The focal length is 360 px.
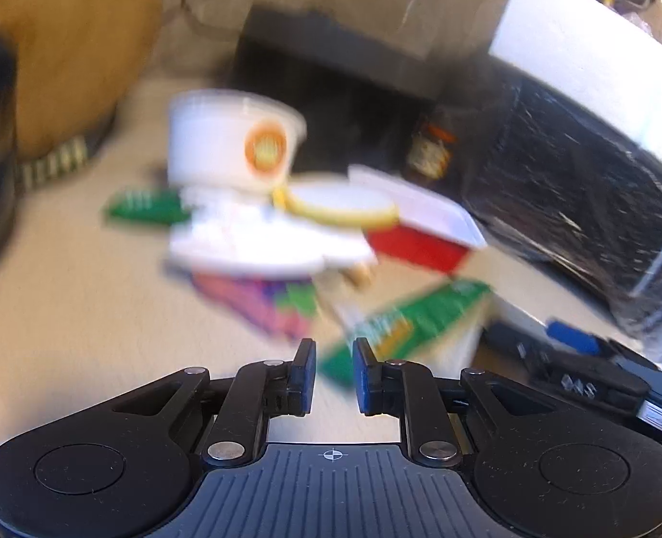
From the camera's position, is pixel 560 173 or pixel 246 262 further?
pixel 560 173

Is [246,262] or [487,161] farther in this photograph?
[487,161]

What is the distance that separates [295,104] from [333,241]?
26.9 cm

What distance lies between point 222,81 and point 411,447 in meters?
0.72

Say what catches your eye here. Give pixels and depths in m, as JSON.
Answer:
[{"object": "long green wrapper", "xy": [416, 322], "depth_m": 0.276}, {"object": "beige countertop", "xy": [66, 327], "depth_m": 0.189}, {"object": "white paper bowl", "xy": [234, 139], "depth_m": 0.273}, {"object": "round wooden board", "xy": [66, 38], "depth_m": 0.245}, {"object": "yellow-rimmed lid", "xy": [339, 206], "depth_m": 0.271}]

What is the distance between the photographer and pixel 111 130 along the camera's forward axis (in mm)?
440

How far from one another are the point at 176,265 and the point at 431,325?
0.710ft

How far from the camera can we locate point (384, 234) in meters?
0.38

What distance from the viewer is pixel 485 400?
0.08 metres

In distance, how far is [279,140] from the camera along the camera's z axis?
0.973 feet

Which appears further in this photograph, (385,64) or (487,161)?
(487,161)

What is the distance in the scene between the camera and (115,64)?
30.3 cm

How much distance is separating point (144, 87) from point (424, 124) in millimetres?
456

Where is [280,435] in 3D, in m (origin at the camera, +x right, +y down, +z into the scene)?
(-0.029, 0.097, 0.192)

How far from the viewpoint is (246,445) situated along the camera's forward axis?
0.203 ft

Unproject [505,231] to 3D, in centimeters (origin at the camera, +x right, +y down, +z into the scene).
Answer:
(28.0, -5.8, 52.5)

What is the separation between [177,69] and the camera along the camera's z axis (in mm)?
515

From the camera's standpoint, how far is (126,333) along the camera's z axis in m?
0.21
